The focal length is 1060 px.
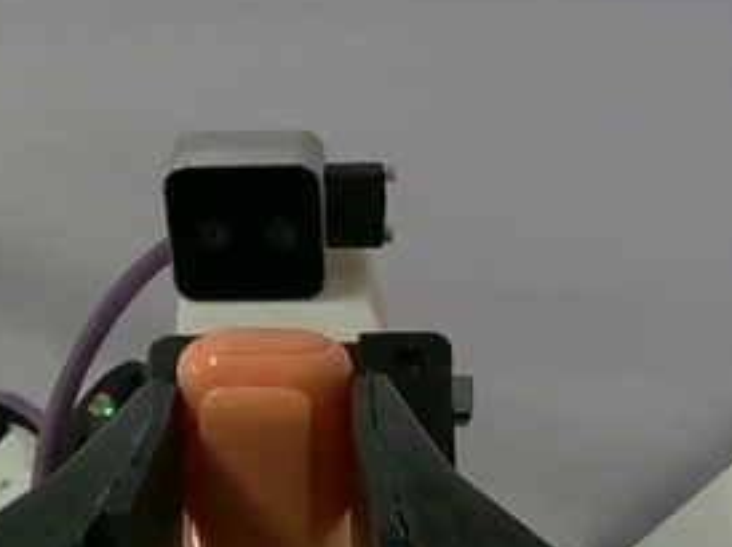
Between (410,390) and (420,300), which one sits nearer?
(410,390)

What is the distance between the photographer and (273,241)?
28.1 centimetres

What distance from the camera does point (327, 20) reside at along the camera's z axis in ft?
2.306

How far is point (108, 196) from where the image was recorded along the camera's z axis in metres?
0.767

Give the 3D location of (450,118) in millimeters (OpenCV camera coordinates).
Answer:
(56, -105, 717)

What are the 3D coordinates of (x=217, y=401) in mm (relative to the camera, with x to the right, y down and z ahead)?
(-19, 16, 133)

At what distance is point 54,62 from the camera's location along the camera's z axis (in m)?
0.736

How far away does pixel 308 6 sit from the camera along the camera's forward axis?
70.1 centimetres

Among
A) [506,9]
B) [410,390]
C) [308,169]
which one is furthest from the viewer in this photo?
[506,9]

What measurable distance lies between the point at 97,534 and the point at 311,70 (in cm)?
64.8

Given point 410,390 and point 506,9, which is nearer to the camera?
point 410,390

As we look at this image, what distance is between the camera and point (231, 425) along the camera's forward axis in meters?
0.133

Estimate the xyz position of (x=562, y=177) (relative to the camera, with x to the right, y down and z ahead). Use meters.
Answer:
(0.132, -0.065, 0.722)

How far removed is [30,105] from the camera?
0.750 m

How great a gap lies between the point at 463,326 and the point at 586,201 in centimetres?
12.6

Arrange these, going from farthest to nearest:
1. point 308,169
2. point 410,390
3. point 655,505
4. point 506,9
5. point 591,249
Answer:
point 655,505 > point 591,249 > point 506,9 > point 308,169 > point 410,390

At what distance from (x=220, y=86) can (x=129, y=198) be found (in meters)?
0.110

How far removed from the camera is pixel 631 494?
2.628 ft

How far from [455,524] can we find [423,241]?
0.660 metres

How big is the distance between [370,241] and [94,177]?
51.4 cm

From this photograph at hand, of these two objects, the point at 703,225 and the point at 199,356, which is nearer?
the point at 199,356

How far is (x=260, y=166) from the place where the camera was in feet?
0.889

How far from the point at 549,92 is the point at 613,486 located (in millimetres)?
303
